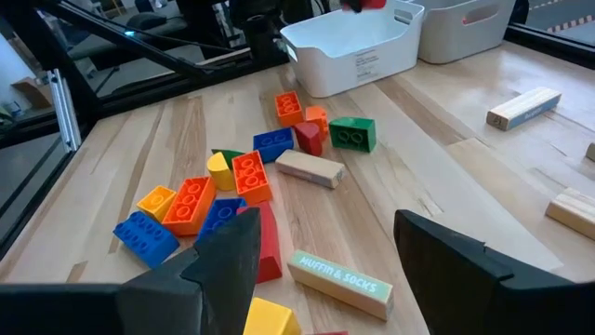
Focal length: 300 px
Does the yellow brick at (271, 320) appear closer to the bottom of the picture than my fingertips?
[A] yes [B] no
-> A
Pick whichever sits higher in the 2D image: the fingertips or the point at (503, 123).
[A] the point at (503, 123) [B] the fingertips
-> A
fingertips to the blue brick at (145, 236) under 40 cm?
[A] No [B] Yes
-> B
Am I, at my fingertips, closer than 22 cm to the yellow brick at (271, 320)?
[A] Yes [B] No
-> A
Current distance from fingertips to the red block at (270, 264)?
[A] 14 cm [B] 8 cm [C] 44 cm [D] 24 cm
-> A
